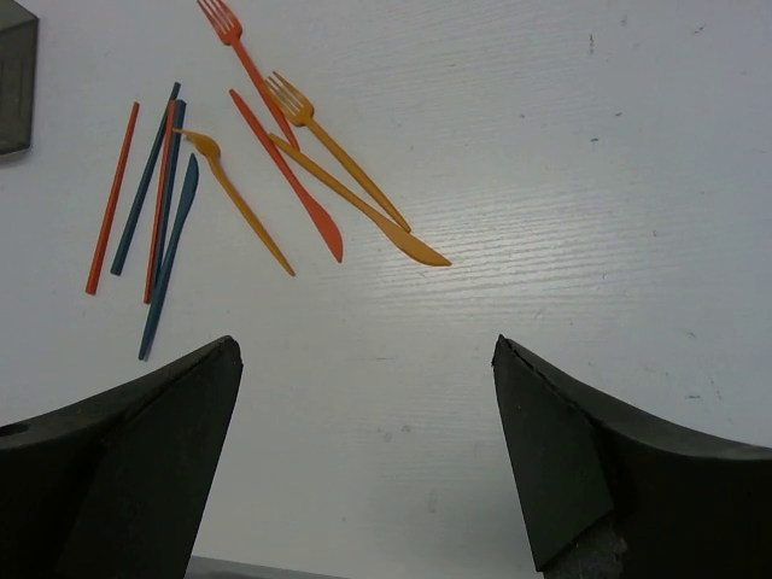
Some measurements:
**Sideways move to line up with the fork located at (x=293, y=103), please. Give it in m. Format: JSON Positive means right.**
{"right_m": -0.073}

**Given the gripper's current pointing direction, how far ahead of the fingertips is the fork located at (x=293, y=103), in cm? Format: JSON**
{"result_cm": 29.0}

